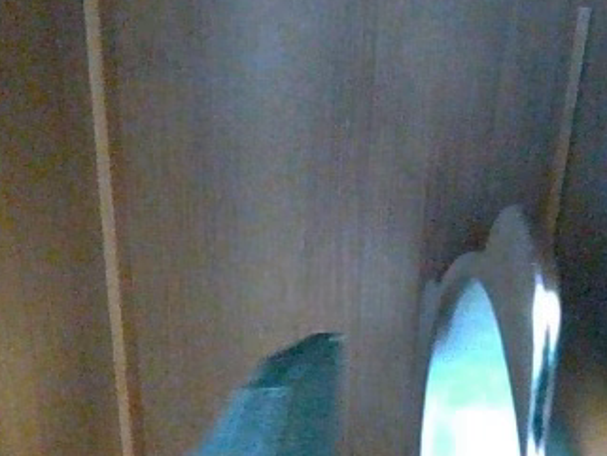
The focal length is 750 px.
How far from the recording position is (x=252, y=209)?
0.347 m

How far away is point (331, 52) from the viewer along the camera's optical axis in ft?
1.013

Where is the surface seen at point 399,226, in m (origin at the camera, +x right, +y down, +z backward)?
(0.048, 0.000, -0.362)

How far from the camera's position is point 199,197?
0.337 meters

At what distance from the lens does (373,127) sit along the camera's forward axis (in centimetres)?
32.9

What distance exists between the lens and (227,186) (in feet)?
1.095

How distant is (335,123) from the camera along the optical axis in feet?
1.060

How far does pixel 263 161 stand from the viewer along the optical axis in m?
0.326

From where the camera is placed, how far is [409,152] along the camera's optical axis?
0.342m

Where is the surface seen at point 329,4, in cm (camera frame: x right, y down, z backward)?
(1.1, -8.7, -30.1)

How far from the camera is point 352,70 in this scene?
0.312 metres

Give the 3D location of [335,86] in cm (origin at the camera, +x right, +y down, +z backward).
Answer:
(1.4, -5.8, -31.5)
